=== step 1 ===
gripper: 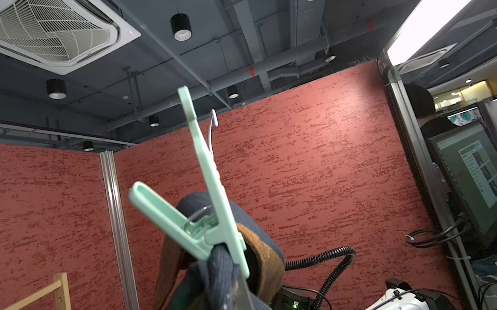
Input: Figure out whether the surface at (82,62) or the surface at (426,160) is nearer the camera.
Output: the surface at (426,160)
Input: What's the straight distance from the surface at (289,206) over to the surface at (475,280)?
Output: 47.6cm
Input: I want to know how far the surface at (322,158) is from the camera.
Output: 77.4cm
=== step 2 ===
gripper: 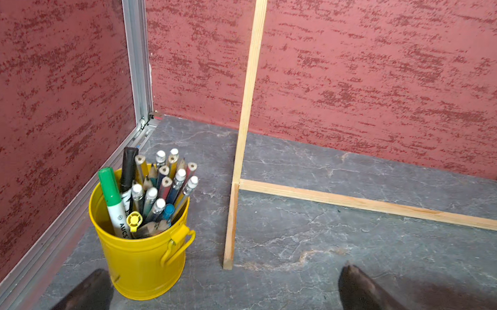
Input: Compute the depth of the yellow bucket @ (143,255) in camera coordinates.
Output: 20.8cm
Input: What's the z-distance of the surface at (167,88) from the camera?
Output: 53.7cm
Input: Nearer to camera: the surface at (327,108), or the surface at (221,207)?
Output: the surface at (221,207)
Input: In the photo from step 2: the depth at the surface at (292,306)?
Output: 29.5cm
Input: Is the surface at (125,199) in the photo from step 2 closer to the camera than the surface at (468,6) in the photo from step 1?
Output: yes
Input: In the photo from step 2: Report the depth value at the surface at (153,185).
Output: 17.9cm
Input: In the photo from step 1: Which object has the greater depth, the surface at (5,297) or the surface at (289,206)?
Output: the surface at (289,206)
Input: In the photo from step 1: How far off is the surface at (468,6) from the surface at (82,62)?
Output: 252.6cm
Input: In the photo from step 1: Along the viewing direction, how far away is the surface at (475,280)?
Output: 66.8cm
